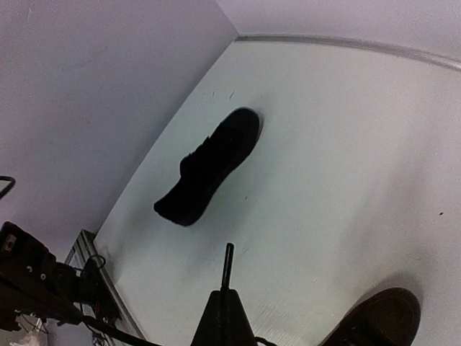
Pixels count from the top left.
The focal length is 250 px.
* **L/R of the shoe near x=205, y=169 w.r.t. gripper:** left
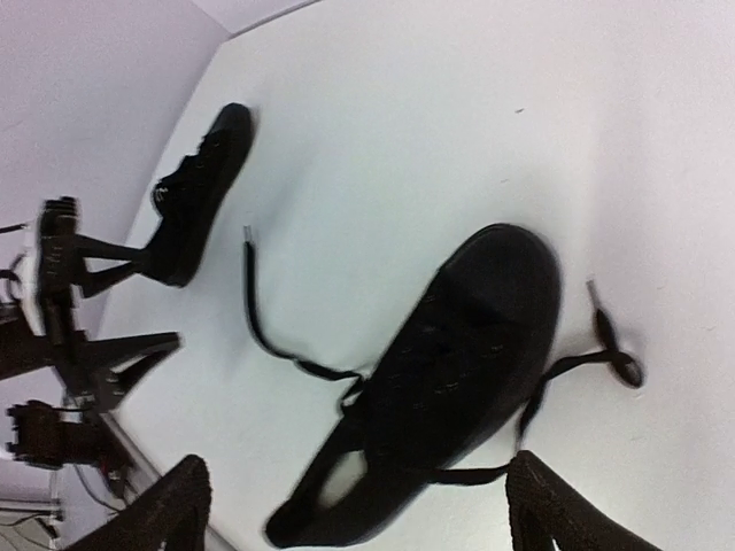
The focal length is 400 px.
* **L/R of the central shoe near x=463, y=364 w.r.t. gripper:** right
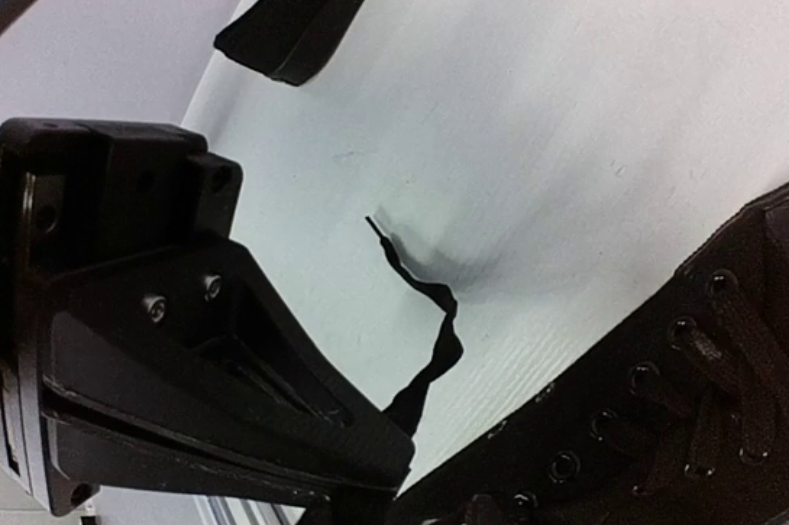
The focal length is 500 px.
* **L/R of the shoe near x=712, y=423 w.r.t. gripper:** right
